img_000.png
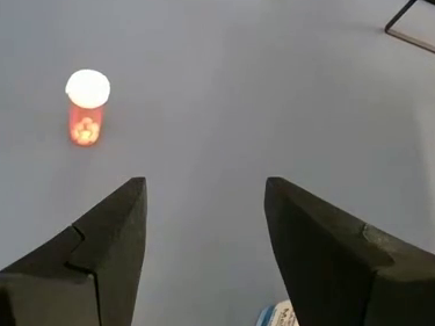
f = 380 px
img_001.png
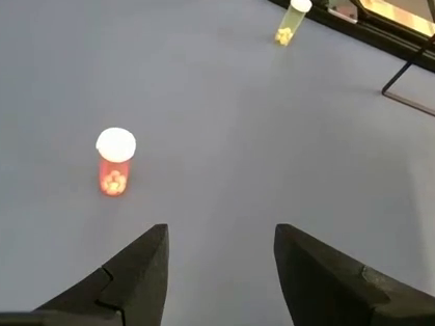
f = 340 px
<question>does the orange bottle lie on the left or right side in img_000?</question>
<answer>left</answer>
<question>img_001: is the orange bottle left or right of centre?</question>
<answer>left</answer>
